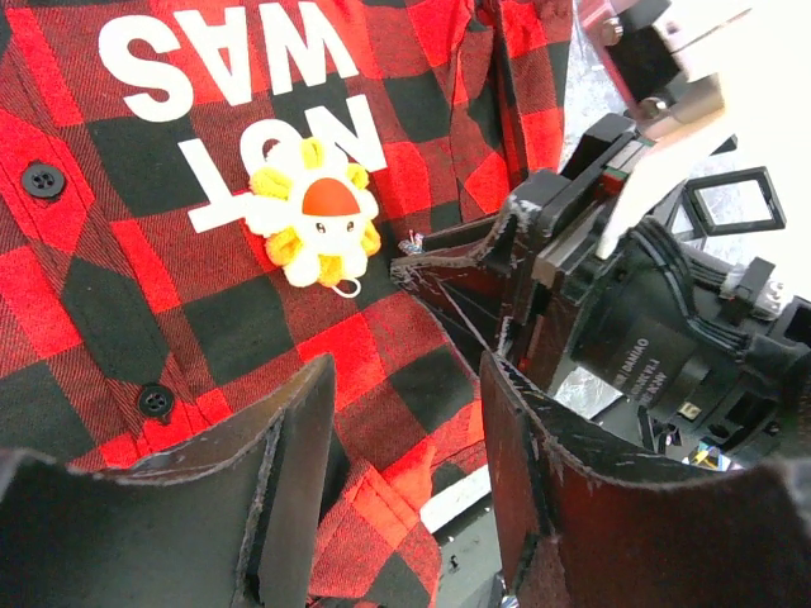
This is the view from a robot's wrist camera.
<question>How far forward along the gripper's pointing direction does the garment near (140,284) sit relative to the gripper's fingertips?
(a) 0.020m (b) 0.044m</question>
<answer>(b)</answer>
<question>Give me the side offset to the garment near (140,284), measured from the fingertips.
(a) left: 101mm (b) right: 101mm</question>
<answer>(a)</answer>
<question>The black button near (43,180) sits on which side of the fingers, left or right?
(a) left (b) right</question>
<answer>(a)</answer>
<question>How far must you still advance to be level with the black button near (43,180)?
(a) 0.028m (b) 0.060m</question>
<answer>(b)</answer>
